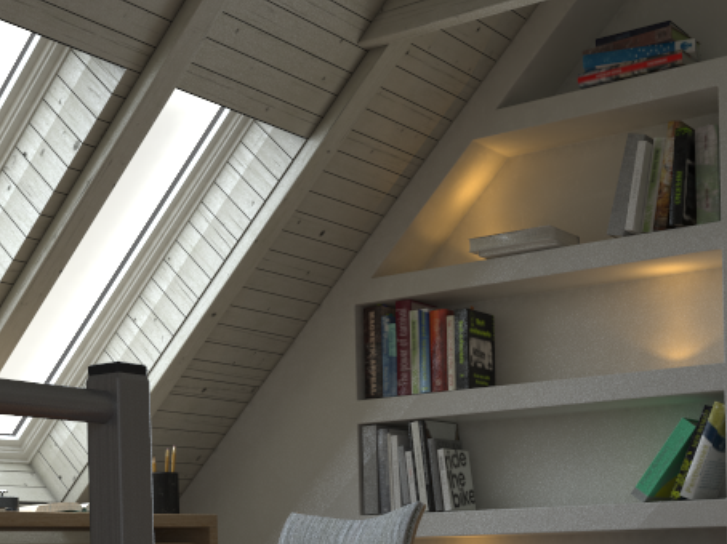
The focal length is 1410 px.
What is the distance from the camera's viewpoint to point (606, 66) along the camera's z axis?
3683 mm

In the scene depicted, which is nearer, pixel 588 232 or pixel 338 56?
pixel 338 56

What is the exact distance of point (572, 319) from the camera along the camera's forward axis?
3.85 m

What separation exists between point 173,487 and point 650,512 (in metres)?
1.19

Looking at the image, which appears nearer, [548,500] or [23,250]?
[23,250]

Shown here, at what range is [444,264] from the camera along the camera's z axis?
4.10m

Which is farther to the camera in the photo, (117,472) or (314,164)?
(314,164)

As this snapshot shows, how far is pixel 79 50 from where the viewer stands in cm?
293

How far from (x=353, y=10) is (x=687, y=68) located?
0.83 meters

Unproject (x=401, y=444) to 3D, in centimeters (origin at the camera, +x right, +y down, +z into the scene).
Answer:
(11, 47, 388)

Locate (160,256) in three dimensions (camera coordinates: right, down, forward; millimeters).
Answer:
(-530, -39, 3758)

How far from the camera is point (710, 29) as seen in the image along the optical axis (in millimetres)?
3779

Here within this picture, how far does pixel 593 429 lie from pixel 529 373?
247 millimetres

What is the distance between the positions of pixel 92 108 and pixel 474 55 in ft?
3.69

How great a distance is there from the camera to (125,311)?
12.5ft

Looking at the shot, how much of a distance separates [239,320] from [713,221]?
1.24 m

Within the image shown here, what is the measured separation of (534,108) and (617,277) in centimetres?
48

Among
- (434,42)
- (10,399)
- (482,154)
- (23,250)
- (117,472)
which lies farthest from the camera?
(482,154)

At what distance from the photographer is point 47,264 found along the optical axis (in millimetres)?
3169

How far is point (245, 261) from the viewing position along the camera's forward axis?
3636 millimetres

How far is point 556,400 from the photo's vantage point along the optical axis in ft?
11.9

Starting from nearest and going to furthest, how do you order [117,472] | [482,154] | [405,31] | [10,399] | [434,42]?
[10,399] → [117,472] → [405,31] → [434,42] → [482,154]

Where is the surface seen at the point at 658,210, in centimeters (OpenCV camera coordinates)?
(71, -14, 357)
